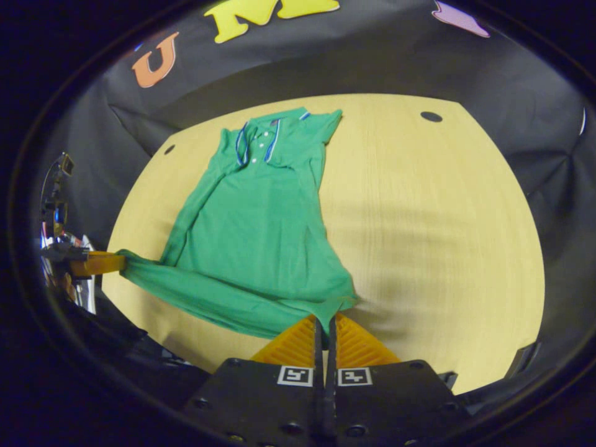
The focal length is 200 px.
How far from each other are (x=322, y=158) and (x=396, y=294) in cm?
26.8

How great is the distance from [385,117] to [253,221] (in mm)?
387

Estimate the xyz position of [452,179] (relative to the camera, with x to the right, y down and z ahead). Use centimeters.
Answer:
(24.7, -8.5, 24.4)

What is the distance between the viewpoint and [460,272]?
181mm

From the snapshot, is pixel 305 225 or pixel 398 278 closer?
pixel 398 278

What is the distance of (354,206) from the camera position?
0.271 meters

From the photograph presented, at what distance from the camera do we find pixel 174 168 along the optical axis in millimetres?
489

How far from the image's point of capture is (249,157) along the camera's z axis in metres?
0.388

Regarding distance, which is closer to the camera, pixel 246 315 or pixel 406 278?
pixel 406 278

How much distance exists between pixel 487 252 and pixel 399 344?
18.6 centimetres

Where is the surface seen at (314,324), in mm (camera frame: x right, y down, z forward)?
(9, 78, 119)

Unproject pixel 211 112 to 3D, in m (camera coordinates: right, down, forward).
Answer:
(-0.339, -0.459, 0.576)

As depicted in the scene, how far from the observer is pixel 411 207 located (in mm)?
245

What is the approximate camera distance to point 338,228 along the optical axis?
0.858 feet

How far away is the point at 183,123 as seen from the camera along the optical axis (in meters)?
0.622

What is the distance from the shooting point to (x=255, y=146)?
408 millimetres

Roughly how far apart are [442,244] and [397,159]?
7.11 inches

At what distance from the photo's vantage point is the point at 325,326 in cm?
11.6

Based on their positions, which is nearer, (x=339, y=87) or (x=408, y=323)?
(x=408, y=323)

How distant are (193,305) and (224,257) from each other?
0.318ft

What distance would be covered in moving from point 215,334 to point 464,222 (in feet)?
1.321

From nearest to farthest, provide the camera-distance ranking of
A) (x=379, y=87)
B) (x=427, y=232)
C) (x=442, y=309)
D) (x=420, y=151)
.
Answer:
(x=442, y=309) < (x=427, y=232) < (x=420, y=151) < (x=379, y=87)

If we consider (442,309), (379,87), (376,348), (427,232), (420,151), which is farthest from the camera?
(379,87)
